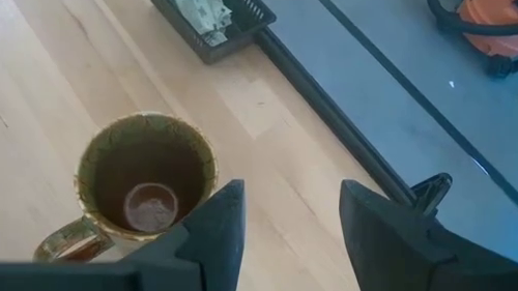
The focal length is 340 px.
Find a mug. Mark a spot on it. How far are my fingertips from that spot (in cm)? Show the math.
Where the fingertips would meet: at (286, 200), depth ≈ 10.9 cm
Mug: at (146, 172), depth ≈ 32.0 cm
Ahead = object depth - fingertip depth = 32.0 - 10.9 = 21.1 cm
Right of the fingertips ≈ -11.3 cm
Down from the fingertips ≈ 1.0 cm
Distance = √(ahead² + right² + down²) = √(21.1² + (-11.3)² + 1.0²) = 24.0 cm
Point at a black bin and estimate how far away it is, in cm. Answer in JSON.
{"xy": [254, 18], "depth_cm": 45.2}
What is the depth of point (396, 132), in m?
1.621
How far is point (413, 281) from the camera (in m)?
0.065
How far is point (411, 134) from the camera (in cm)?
164.3
